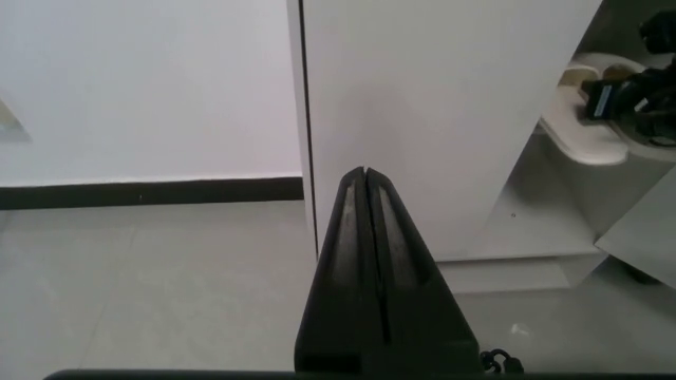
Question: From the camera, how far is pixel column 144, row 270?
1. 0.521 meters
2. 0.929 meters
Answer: 1

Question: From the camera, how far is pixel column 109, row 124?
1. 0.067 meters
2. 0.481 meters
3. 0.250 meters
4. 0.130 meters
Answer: 2

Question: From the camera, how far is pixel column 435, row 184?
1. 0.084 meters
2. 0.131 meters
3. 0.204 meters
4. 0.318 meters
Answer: 4

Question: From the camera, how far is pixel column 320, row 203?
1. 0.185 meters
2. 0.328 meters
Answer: 2

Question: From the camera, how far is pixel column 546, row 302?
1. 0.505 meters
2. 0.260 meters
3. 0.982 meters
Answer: 1

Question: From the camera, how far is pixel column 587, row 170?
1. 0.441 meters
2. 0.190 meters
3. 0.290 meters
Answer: 1

